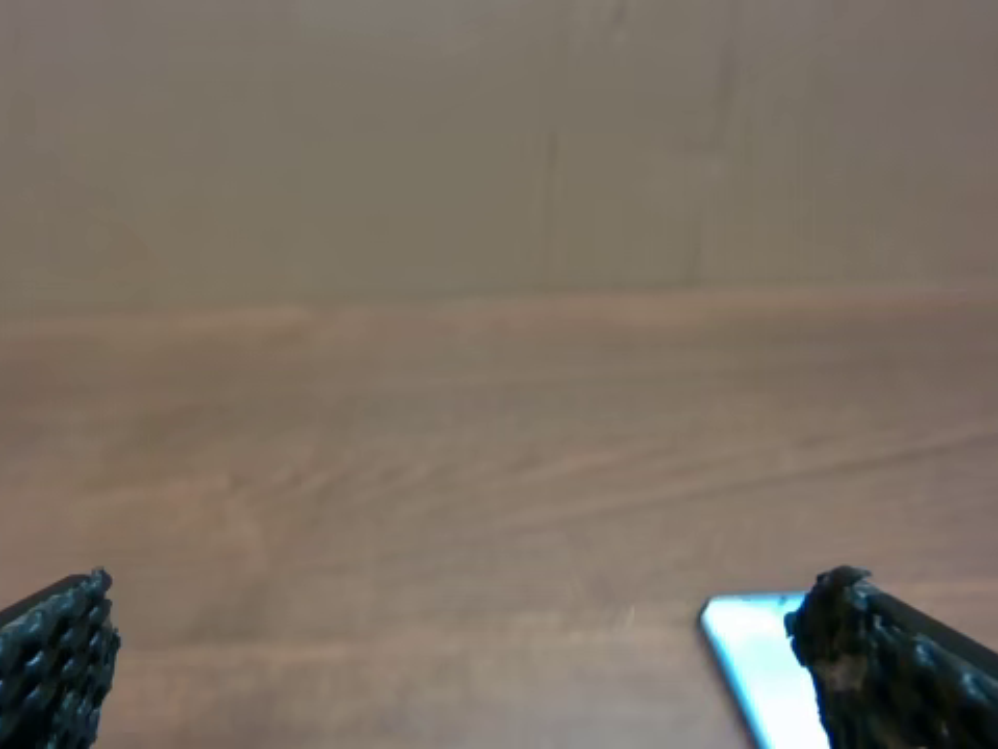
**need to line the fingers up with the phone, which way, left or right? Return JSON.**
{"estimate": "right"}

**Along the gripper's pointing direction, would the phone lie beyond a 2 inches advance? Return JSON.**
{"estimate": true}

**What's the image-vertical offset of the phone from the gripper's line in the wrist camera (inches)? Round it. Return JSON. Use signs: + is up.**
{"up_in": -6}

